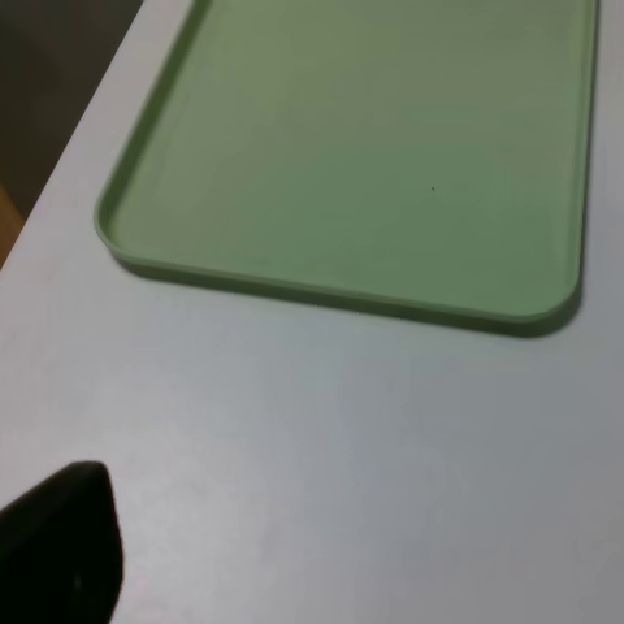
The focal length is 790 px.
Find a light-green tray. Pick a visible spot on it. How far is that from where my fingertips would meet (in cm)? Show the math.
Where the fingertips would meet: pixel (428, 508), depth ≈ 12.4 cm
Light-green tray: pixel (375, 157), depth ≈ 45.2 cm
Ahead = object depth − fingertip depth = 45.2 − 12.4 = 32.8 cm
Right of the fingertips ≈ -2.2 cm
Down from the fingertips ≈ -12.1 cm
Straight-line distance = √(ahead² + right² + down²) = √(32.8² + (-2.2)² + (-12.1)²) = 35.0 cm
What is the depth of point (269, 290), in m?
0.41
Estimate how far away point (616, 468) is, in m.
0.36
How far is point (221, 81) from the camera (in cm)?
48.6
